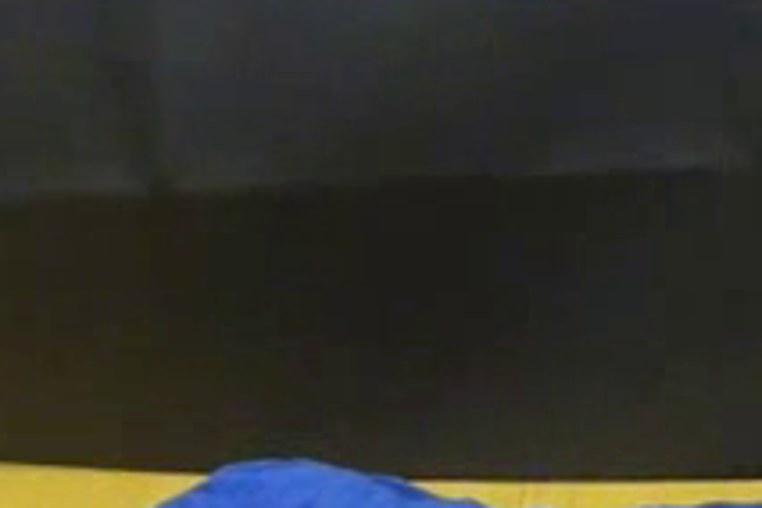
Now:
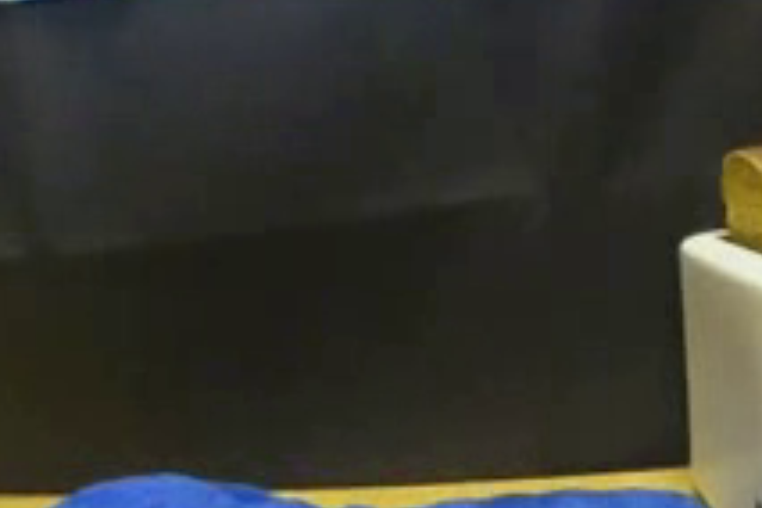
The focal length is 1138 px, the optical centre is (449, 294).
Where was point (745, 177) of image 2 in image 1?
out of view
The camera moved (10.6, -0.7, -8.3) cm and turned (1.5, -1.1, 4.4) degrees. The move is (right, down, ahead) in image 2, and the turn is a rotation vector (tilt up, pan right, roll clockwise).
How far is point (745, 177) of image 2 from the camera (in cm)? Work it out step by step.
Match in image 1: out of view, so can't triangulate
Depth by eye ≈ 53.8 cm
